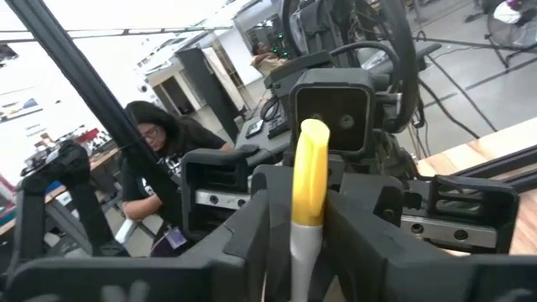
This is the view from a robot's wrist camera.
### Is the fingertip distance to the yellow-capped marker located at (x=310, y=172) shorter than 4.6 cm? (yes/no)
Yes

